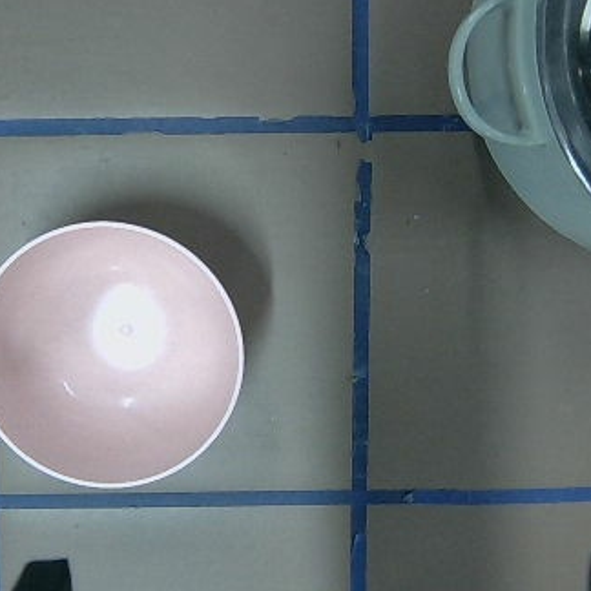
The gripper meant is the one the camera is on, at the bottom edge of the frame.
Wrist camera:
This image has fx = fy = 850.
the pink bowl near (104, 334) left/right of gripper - left
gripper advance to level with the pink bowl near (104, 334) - 36.3 cm
